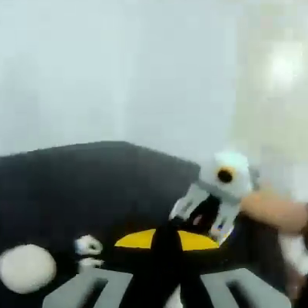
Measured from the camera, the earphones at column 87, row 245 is 0.15 m away.
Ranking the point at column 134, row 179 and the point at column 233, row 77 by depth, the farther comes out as the point at column 233, row 77.
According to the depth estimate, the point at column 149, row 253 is 0.07 m from the camera.
